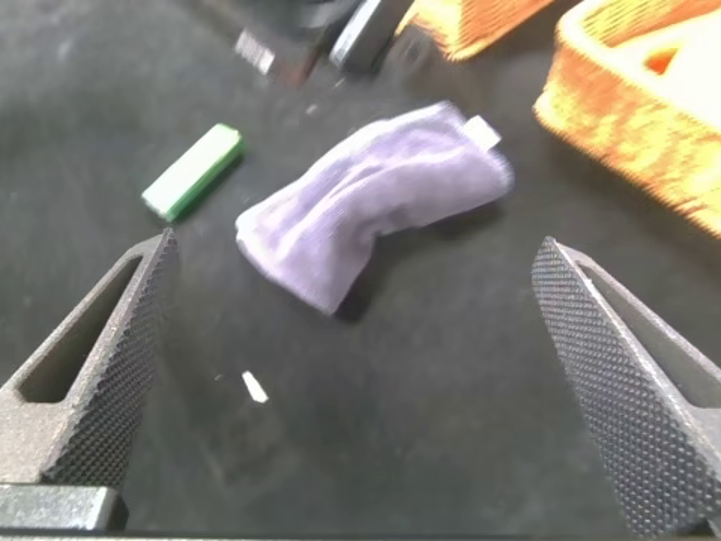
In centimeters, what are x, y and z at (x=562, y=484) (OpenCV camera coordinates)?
(10.0, 10.7, 24.9)

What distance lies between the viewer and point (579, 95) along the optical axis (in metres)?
0.33

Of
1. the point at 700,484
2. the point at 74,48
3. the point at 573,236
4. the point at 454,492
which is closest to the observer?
the point at 700,484

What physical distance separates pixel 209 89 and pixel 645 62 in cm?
33.6

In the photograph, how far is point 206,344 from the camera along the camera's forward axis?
304 mm

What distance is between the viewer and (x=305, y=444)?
0.885 feet

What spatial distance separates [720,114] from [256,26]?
24.3 cm

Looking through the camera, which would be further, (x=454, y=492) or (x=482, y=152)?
(x=482, y=152)

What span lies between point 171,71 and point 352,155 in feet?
0.77

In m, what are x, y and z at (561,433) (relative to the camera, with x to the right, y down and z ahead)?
(0.104, 0.085, 0.261)

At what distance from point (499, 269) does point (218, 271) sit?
18.5cm

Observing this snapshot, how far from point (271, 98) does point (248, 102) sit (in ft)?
0.07

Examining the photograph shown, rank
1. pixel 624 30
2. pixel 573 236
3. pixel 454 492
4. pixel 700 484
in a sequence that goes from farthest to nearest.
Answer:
pixel 624 30
pixel 573 236
pixel 454 492
pixel 700 484

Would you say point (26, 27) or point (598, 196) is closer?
point (598, 196)

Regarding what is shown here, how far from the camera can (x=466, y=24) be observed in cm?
38.8

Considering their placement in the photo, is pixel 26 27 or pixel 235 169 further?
pixel 26 27

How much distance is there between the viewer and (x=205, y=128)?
402 millimetres

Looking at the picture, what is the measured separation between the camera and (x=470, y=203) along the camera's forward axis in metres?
0.32

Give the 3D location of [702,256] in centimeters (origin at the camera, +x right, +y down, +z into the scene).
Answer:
(20.2, -0.8, 30.5)

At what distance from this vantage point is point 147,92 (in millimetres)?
431

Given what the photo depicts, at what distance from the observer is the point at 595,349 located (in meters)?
0.11

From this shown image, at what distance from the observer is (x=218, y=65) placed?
441 mm

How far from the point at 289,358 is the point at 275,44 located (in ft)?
0.57
